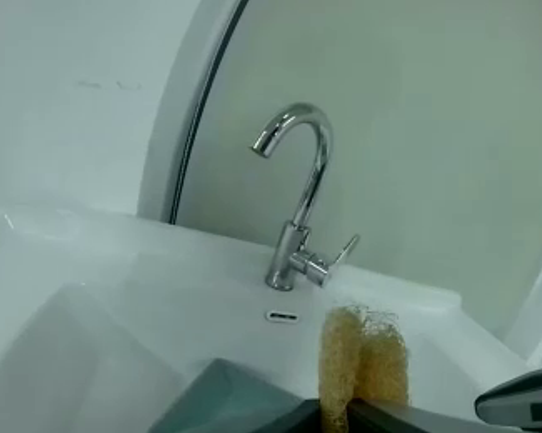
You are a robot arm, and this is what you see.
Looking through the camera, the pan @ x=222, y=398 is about 29.5 cm away.
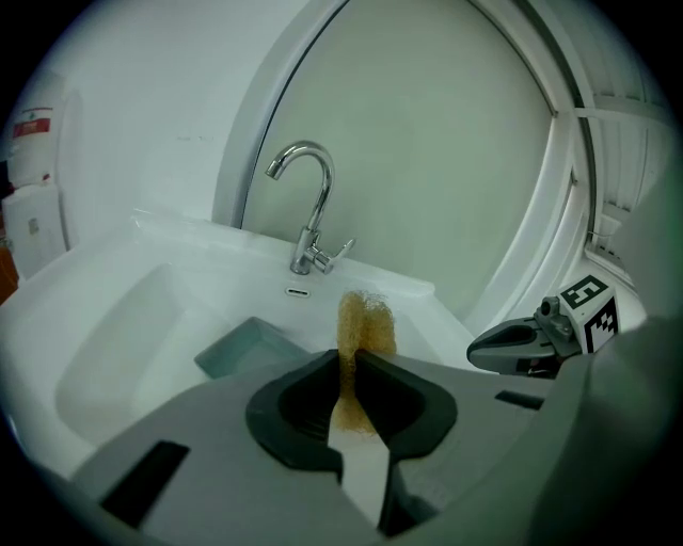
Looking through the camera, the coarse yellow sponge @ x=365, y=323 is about 11.0 cm away.
